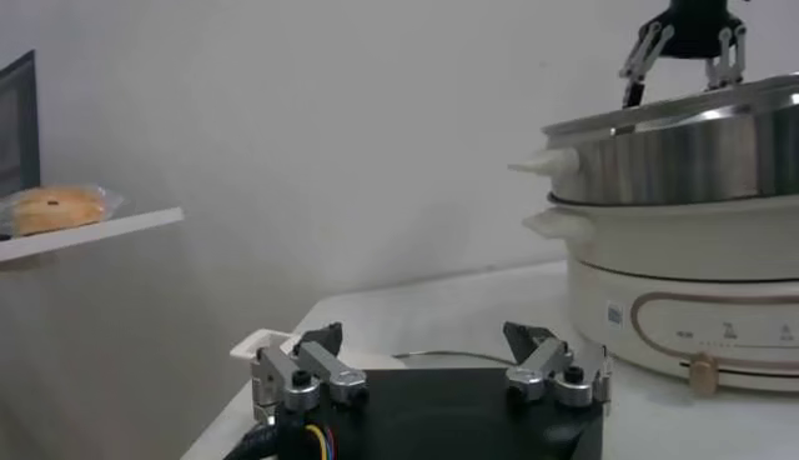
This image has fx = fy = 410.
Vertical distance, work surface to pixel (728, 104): 21.0 centimetres
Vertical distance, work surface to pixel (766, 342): 5.1 centimetres
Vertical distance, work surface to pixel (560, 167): 18.5 centimetres
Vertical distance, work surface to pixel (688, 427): 0.0 centimetres
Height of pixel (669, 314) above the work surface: 6.6 centimetres
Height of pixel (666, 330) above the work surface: 5.3 centimetres
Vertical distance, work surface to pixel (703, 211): 14.4 centimetres
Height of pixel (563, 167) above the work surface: 18.4 centimetres
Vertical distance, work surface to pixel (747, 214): 13.8 centimetres
